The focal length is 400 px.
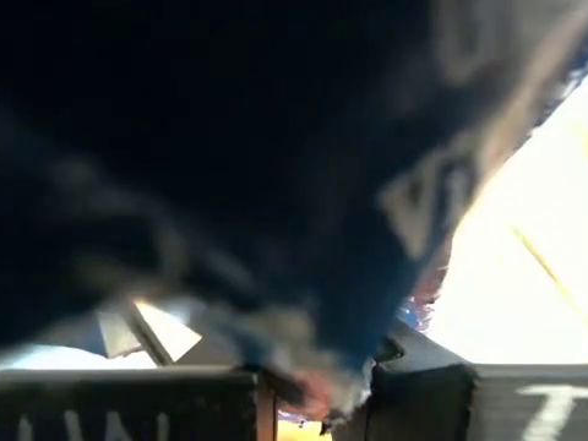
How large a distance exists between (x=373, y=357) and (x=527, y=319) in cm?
32.4

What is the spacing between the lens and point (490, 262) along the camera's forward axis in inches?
13.18

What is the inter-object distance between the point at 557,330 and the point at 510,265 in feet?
0.201

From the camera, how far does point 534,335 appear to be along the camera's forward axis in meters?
0.329

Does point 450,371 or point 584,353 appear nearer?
point 450,371

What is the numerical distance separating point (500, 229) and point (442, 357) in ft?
1.008

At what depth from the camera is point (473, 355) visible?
0.338m

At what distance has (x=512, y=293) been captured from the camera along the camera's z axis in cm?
33.2

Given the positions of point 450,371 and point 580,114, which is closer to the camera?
point 450,371

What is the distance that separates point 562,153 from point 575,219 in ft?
0.172

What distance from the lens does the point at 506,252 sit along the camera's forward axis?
1.090 feet

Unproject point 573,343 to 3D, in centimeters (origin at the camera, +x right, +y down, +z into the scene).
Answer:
(21.9, 9.7, 32.5)

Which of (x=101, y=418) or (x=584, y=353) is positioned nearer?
(x=101, y=418)

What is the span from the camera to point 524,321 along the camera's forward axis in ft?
1.085

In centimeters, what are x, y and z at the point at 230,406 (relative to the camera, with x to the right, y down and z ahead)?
(-0.6, 1.7, 3.5)

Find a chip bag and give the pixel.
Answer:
(312, 382)

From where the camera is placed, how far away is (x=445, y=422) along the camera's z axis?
41 millimetres

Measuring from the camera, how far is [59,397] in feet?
0.110
